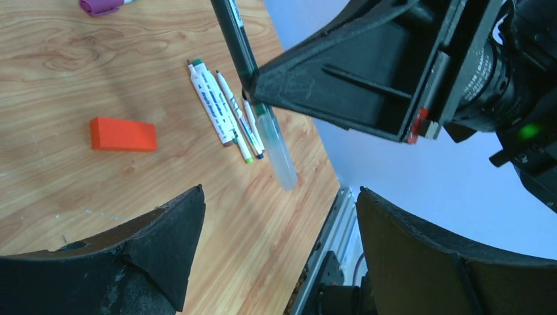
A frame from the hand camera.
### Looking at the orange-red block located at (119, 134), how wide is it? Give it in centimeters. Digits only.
2.6

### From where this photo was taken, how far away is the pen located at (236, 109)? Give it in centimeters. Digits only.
38.0

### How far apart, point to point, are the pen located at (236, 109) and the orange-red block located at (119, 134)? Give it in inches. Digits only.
6.7

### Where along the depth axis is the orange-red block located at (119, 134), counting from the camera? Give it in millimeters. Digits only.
233

